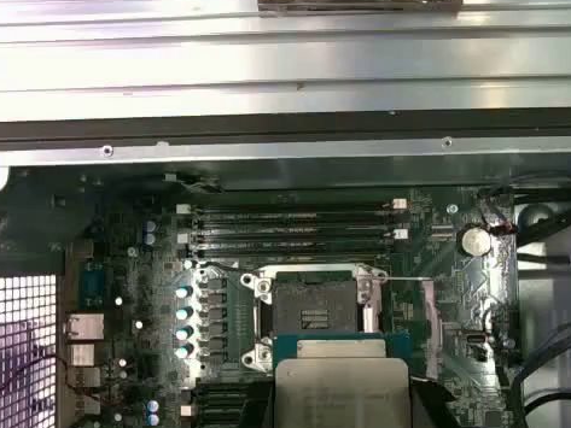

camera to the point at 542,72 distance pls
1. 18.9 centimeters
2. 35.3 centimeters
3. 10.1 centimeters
2
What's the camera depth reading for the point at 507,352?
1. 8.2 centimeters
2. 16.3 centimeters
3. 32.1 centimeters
3
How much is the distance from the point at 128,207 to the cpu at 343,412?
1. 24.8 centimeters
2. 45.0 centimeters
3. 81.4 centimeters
1
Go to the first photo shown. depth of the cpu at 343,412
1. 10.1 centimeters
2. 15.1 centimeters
2
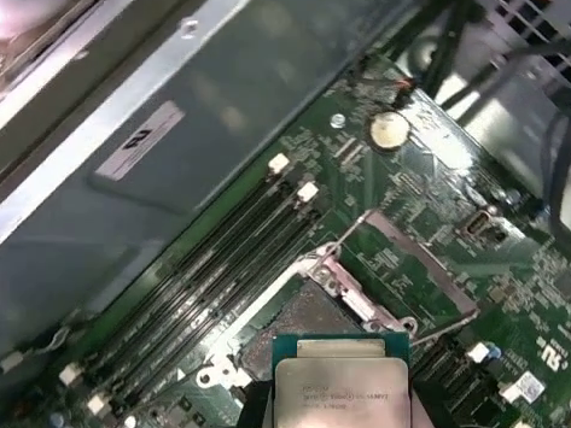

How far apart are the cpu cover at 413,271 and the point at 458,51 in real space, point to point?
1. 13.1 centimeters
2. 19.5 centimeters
1
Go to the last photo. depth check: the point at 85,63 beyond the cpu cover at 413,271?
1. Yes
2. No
2
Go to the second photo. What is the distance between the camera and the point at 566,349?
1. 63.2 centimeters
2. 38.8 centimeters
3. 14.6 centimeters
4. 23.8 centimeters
4
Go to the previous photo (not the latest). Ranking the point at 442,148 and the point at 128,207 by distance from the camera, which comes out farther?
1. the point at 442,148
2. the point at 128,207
2
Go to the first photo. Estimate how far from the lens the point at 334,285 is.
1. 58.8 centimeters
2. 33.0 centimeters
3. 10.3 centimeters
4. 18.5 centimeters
2
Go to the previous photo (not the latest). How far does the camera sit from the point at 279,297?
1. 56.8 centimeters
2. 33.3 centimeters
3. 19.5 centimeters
2
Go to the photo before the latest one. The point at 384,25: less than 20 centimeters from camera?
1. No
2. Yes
1
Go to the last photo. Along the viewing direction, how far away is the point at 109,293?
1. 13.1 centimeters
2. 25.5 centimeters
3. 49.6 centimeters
2
